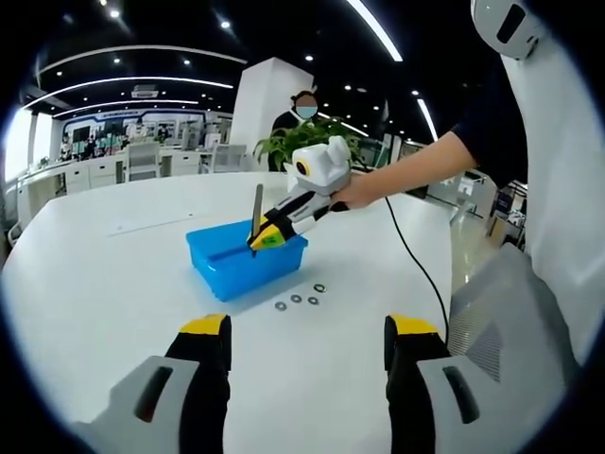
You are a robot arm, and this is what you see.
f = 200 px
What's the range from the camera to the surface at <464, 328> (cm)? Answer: Roughly 22.7 cm.
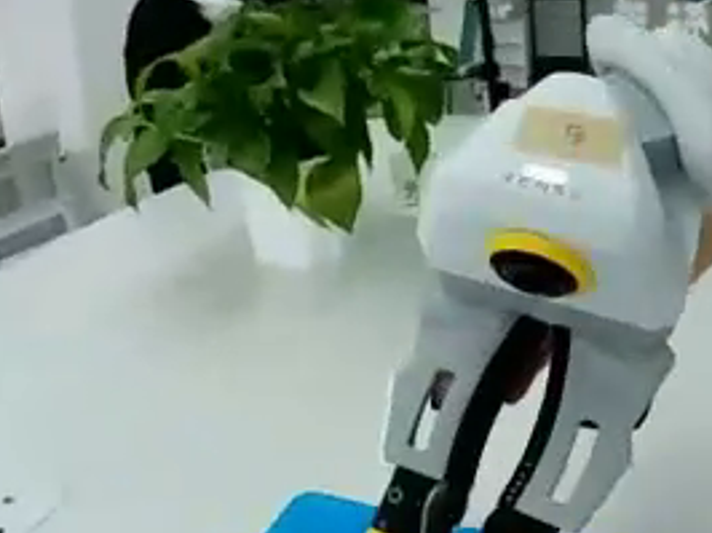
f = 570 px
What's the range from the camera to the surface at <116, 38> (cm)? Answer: Roughly 288.1 cm.
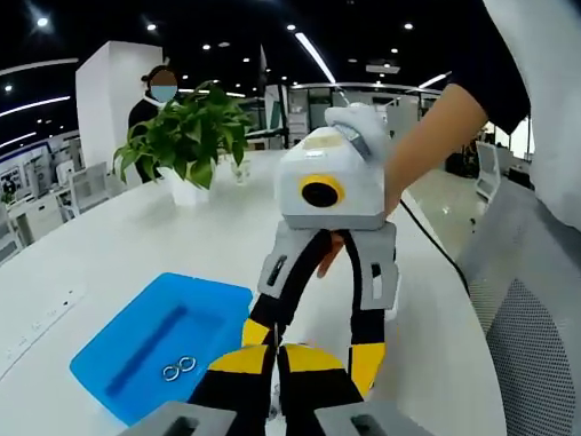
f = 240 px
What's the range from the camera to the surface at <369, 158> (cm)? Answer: Roughly 15.0 cm.
